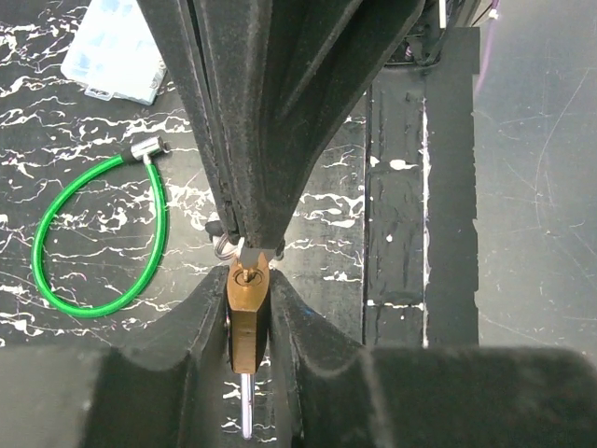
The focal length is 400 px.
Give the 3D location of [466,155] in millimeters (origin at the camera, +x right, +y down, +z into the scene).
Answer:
(195, -80, 494)

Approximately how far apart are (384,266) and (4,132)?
0.58 m

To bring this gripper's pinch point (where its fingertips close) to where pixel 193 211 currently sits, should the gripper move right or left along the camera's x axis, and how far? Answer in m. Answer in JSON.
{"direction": "left", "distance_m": 0.117}

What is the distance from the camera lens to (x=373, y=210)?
494mm

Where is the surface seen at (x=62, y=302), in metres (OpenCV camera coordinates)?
(-0.310, 0.104, 0.498)

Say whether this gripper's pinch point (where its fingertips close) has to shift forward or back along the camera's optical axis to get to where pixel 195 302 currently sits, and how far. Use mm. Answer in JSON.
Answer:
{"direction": "back", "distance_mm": 33}

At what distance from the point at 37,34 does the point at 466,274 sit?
707 millimetres

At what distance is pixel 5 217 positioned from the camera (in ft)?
1.76

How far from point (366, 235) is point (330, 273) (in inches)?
2.44

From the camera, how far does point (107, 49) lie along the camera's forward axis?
0.54 meters

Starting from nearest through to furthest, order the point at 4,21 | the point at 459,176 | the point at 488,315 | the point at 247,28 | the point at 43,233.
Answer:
the point at 247,28, the point at 488,315, the point at 459,176, the point at 43,233, the point at 4,21

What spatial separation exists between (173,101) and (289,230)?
246mm

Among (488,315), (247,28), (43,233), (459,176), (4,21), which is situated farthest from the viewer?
(4,21)

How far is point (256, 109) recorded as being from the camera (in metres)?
0.08

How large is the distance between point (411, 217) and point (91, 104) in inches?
18.45

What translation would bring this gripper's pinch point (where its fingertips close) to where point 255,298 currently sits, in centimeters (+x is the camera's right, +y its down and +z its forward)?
(0.7, 0.2, -3.4)

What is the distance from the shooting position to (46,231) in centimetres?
52.6

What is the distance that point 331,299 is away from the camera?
18.70 inches

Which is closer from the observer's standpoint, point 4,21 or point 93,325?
point 93,325

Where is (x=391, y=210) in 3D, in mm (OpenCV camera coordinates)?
(108, -16, 491)

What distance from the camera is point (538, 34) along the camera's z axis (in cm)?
51.6

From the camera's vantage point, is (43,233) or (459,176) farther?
(43,233)

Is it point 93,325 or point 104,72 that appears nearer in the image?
point 93,325

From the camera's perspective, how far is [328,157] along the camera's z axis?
0.51 m

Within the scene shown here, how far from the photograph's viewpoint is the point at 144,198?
1.713ft

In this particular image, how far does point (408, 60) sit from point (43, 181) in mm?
523

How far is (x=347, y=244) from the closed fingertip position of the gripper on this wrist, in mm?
347
